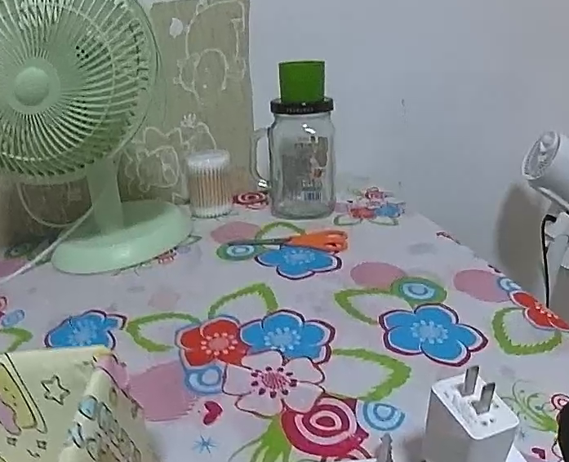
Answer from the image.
### Depth order question: does the spot at pixel (335, 113) come after the spot at pixel (321, 198) going away from the camera? Answer yes or no.
yes

### Depth order question: does the spot at pixel (24, 92) come after the spot at pixel (515, 203) going away from the camera? Answer yes or no.
no

### Depth order question: does the spot at pixel (365, 450) come after the spot at pixel (460, 364) going away from the camera? Answer yes or no.
no

